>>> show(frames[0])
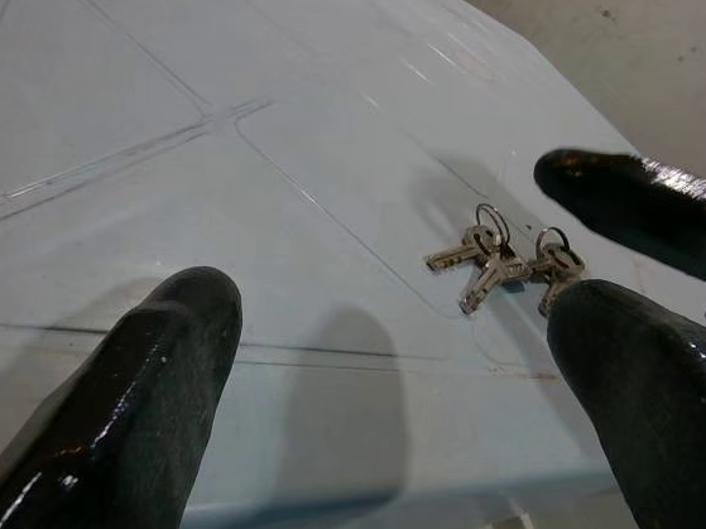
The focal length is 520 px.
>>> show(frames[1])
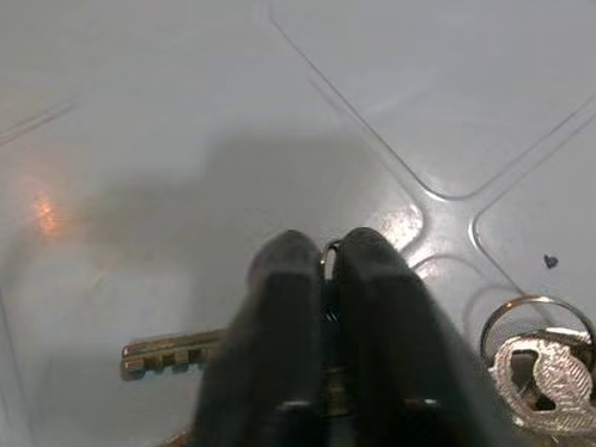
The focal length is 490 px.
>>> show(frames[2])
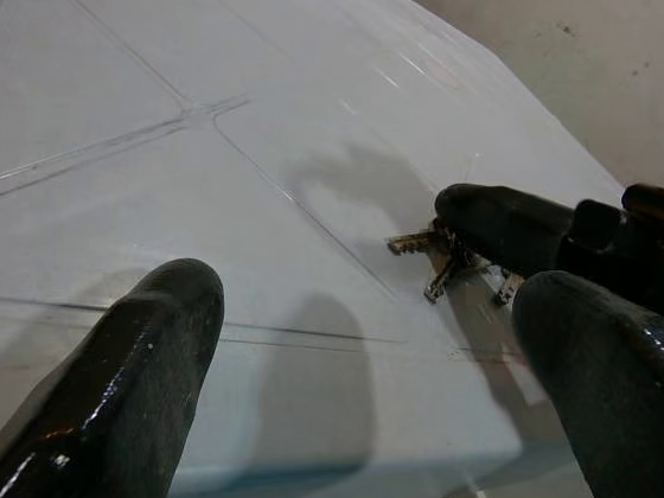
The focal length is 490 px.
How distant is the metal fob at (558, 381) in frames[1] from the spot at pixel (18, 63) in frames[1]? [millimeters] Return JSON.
{"value_mm": 201}
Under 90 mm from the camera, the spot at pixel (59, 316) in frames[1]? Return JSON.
{"value": false}
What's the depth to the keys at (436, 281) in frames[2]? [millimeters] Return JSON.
{"value_mm": 193}
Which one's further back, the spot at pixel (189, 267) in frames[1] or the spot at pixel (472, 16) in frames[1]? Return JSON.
{"value": "spot at pixel (472, 16) in frames[1]"}
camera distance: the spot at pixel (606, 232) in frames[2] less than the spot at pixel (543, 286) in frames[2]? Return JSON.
{"value": false}
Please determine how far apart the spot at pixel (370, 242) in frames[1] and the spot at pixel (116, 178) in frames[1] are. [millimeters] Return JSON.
{"value_mm": 81}
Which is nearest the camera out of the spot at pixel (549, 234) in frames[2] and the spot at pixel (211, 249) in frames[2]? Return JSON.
{"value": "spot at pixel (211, 249) in frames[2]"}
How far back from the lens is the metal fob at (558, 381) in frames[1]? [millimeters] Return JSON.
{"value_mm": 98}
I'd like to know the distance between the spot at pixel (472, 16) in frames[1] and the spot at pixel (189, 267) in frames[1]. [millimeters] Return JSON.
{"value_mm": 146}
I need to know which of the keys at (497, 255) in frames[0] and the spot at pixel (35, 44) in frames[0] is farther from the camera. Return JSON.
{"value": "keys at (497, 255) in frames[0]"}
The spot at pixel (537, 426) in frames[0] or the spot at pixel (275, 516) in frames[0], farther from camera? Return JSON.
{"value": "spot at pixel (537, 426) in frames[0]"}
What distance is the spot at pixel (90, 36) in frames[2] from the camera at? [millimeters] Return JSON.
{"value_mm": 179}
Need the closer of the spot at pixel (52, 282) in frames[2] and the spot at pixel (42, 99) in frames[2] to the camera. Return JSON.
{"value": "spot at pixel (52, 282) in frames[2]"}
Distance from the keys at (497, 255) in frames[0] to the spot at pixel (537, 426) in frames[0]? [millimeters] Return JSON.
{"value_mm": 80}
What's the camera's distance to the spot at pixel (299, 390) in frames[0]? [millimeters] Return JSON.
{"value_mm": 118}
